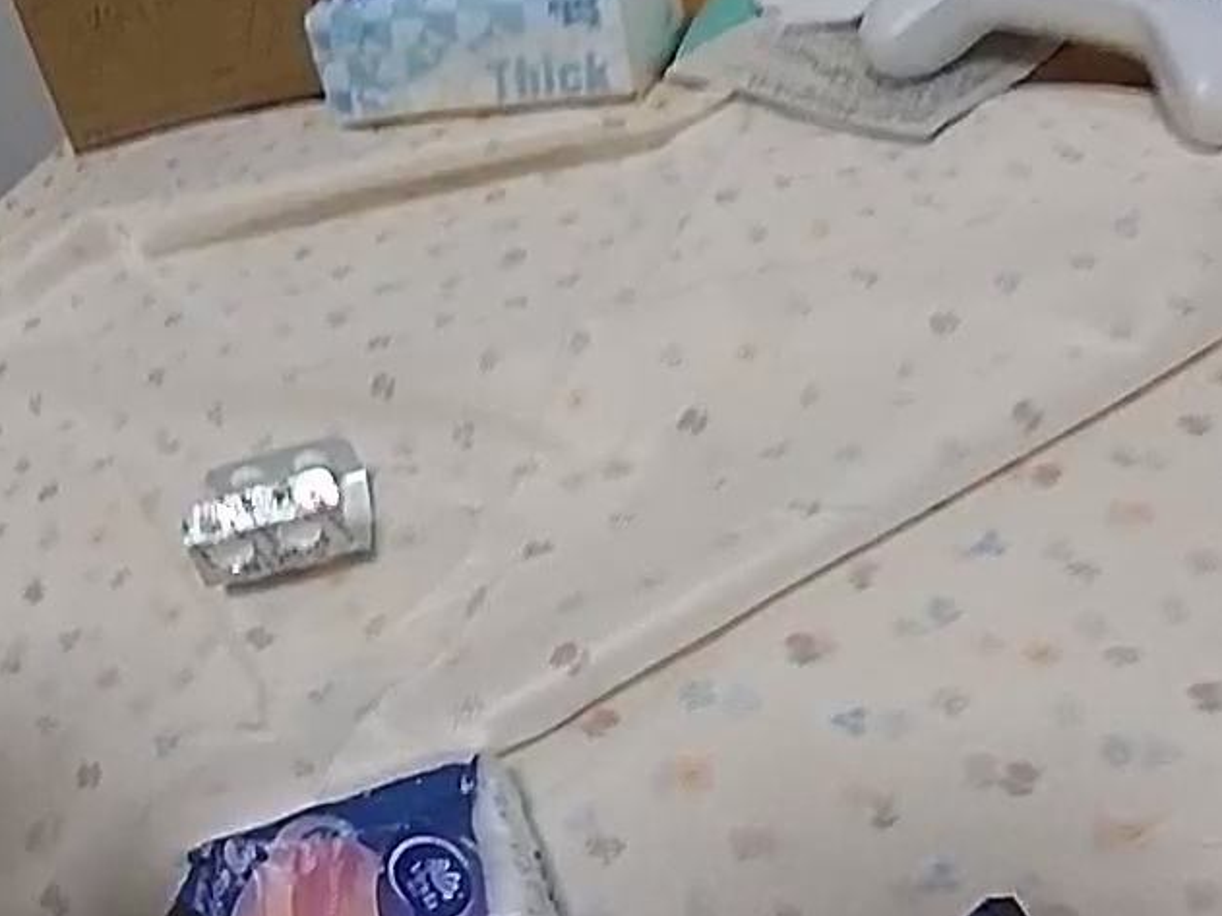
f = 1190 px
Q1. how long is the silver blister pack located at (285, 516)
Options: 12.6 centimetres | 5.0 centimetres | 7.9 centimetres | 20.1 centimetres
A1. 5.0 centimetres

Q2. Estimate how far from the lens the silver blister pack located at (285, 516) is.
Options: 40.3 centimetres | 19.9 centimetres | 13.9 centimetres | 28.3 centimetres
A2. 28.3 centimetres

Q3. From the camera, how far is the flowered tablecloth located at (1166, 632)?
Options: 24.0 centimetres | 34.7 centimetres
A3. 24.0 centimetres

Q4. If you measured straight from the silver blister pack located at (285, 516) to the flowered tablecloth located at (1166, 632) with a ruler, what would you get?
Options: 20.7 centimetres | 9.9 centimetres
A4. 20.7 centimetres

